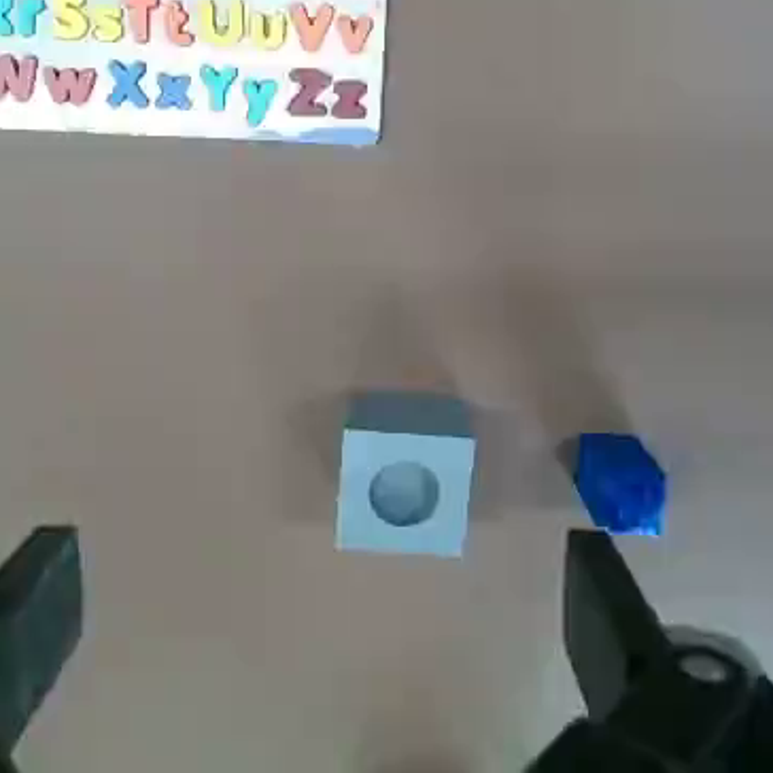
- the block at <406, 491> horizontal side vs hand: Right
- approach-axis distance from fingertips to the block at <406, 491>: 41 cm
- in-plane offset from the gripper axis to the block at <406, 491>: Right: 3 cm and down: 16 cm
